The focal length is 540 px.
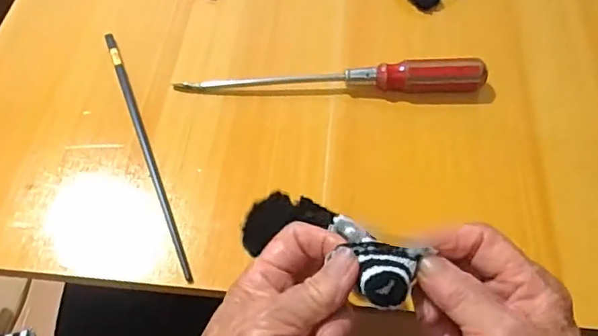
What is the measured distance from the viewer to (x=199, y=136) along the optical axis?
41.3cm

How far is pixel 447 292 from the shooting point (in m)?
0.263

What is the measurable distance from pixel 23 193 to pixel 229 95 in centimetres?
16.7

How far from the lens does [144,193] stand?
1.261ft

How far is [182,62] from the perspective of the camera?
0.453 meters

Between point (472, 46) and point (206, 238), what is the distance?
0.916ft

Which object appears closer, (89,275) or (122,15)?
(89,275)

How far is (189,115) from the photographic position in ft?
1.384

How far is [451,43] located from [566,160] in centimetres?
13.8

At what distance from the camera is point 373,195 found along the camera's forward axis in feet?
1.253

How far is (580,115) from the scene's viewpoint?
42.0 centimetres

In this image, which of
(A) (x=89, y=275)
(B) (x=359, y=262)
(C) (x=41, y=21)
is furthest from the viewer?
(C) (x=41, y=21)

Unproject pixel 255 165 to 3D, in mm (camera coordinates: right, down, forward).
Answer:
(-32, -2, 398)

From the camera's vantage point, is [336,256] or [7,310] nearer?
[336,256]

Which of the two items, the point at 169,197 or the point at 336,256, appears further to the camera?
the point at 169,197

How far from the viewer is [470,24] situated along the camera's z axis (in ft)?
1.566

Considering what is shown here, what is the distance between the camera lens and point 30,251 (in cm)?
35.8

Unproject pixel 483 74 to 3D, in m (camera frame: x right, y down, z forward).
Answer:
(0.144, -0.073, 0.418)

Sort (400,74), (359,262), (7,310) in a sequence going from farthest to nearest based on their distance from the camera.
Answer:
(7,310)
(400,74)
(359,262)

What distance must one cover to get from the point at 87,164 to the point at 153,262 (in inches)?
3.79

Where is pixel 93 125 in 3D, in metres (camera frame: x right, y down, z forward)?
(-0.159, -0.033, 0.416)

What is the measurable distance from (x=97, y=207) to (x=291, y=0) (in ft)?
0.840

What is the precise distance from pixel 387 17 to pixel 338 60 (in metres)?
0.069
